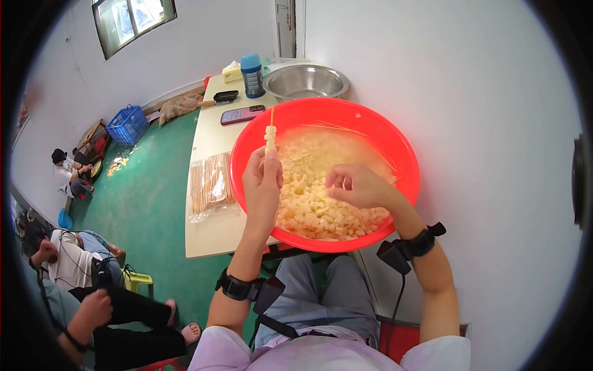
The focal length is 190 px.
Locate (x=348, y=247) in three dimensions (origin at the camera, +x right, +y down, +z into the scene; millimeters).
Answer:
(72, 101, 266)

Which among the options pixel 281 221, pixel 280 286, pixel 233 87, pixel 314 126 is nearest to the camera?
pixel 280 286

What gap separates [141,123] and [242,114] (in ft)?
7.48

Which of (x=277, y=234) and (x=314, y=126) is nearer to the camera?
(x=277, y=234)

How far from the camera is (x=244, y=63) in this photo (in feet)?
2.02

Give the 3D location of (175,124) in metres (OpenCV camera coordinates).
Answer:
(-1.588, -0.711, 1.934)

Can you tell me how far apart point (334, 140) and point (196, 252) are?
44.8 cm

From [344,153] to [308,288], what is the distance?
45.1cm

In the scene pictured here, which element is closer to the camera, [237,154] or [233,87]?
[237,154]

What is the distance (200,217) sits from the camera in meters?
0.41

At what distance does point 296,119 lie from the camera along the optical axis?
0.51m

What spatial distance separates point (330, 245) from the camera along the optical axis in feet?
0.88

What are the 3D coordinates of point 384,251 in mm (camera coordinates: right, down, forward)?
(133, 112, 264)

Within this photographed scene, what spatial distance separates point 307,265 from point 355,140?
457 mm

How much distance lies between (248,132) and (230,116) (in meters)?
0.31

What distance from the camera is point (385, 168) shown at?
44.0cm

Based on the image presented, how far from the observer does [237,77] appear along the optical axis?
0.83 metres

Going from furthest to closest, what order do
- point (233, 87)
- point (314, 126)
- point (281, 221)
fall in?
1. point (233, 87)
2. point (314, 126)
3. point (281, 221)

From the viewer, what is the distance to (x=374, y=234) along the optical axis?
268mm

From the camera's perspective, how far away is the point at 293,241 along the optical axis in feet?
0.89

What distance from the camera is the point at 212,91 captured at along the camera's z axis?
81.1 centimetres

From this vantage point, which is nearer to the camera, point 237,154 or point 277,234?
point 277,234

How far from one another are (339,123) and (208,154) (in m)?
0.40
